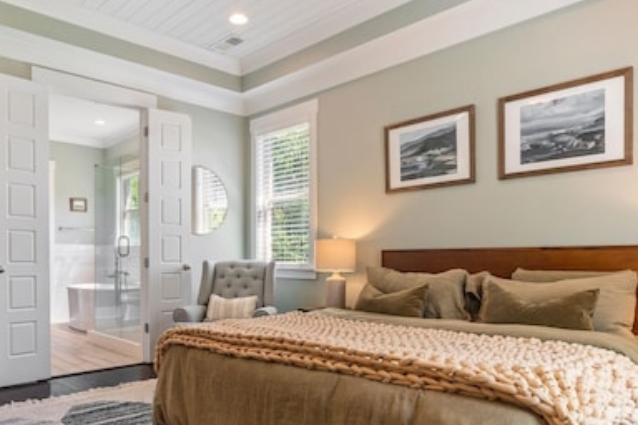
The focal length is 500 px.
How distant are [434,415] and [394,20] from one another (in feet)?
10.8

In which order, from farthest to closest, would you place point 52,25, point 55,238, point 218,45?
1. point 55,238
2. point 218,45
3. point 52,25

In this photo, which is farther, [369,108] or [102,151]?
[102,151]

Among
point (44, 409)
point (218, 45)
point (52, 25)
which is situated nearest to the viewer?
point (44, 409)

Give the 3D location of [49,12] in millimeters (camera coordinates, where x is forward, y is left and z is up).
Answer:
(3870, 2131, 1561)

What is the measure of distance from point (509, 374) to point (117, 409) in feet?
8.13

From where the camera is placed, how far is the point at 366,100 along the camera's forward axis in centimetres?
437

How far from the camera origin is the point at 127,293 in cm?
578

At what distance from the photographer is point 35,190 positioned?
3771mm

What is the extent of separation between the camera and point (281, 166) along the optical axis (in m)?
5.12

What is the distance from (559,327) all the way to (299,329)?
1.28 m

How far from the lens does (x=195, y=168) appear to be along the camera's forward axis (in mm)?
5036

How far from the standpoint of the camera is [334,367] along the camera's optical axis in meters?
1.82

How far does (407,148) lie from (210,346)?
2425mm

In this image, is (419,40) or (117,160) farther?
(117,160)

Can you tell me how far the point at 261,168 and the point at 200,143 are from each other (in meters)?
0.69

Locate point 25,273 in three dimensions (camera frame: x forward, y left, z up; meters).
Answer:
(3.65, 2.31, -0.48)

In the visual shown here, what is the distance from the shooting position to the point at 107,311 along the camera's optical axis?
5.89 m

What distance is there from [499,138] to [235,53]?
8.80 ft

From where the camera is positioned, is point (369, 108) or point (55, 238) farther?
point (55, 238)

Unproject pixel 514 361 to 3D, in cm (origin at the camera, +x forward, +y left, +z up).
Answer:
(176, -67, -52)

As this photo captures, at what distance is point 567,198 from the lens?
10.8 feet

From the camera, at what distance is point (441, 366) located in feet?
5.28
